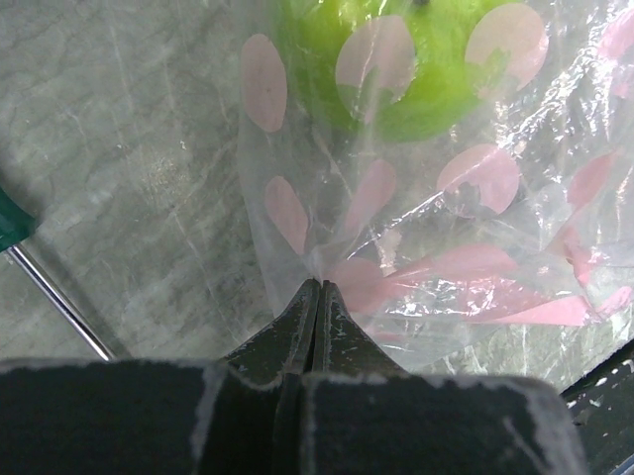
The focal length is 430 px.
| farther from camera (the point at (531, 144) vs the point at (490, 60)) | The point at (531, 144). |
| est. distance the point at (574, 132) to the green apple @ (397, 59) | 0.106 m. |
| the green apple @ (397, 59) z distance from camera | 0.142 m. |
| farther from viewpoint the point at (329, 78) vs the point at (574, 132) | The point at (574, 132). |
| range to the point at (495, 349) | 0.214 m. |
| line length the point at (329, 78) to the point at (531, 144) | 0.102 m. |
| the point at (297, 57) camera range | 0.154 m. |
